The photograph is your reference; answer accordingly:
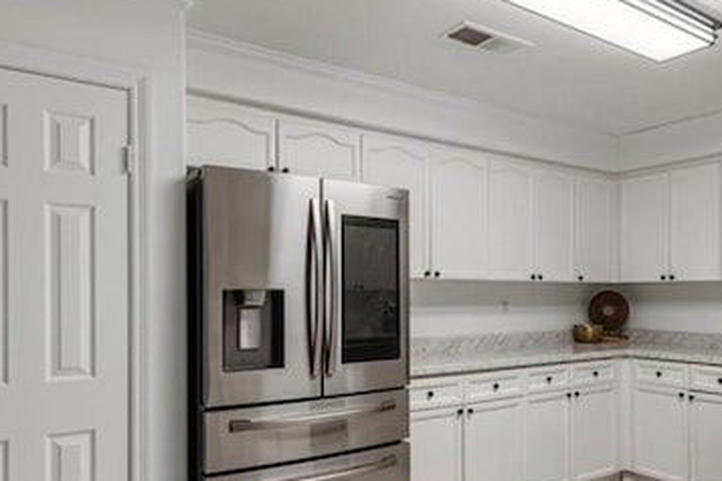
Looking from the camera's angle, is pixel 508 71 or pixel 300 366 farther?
pixel 508 71

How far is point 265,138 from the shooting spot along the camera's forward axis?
3.30 metres

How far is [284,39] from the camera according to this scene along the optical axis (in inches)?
122

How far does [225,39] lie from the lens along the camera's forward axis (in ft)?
10.2

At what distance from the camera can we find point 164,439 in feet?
8.22

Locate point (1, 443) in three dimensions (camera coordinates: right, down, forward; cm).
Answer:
(-121, 70, 227)

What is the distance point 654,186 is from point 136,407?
3.75 meters

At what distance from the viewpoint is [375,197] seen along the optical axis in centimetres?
287

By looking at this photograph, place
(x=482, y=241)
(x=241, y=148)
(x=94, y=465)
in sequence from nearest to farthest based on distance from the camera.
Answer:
(x=94, y=465) → (x=241, y=148) → (x=482, y=241)

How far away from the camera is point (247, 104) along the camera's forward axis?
3.26m

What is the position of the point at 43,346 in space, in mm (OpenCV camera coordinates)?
(-1103, 384, 2361)

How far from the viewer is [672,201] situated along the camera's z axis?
4300mm

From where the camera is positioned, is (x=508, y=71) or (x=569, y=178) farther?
(x=569, y=178)

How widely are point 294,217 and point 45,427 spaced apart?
3.84 feet

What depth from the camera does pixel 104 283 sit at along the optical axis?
2475mm

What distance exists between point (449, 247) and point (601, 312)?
177 cm

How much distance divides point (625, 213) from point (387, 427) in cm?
286

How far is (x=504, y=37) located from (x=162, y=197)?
5.39ft

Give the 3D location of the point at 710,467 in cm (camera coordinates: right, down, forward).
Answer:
(212, 138, 346)

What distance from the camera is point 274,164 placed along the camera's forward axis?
3313mm

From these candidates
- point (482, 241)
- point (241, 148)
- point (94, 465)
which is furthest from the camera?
point (482, 241)

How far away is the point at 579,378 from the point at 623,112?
178 cm

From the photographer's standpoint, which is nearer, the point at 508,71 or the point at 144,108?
the point at 144,108
